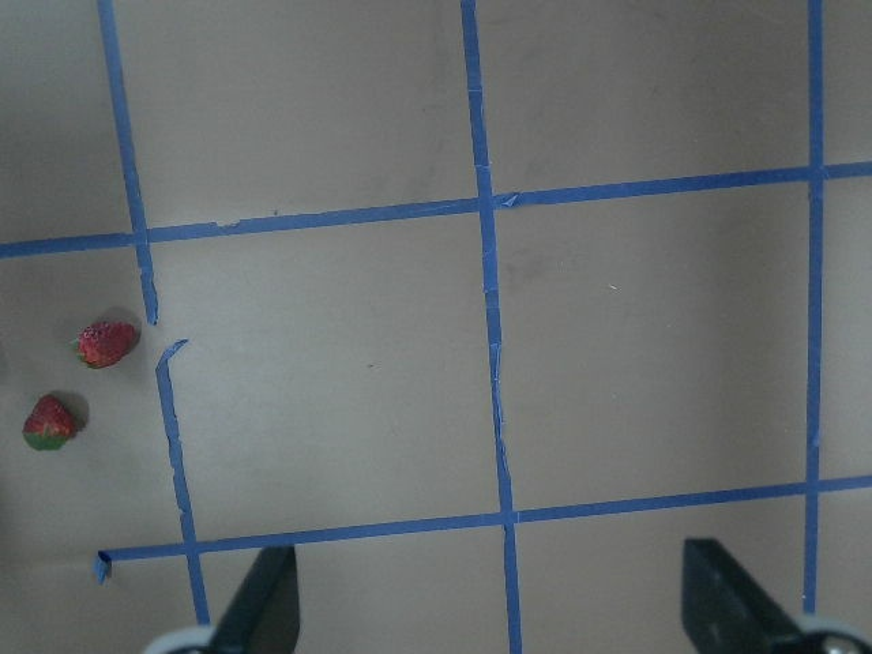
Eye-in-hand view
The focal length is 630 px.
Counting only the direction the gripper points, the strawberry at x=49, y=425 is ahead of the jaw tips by twenty-eight centimetres.
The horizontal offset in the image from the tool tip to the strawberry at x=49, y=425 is twenty-nine centimetres to the left.
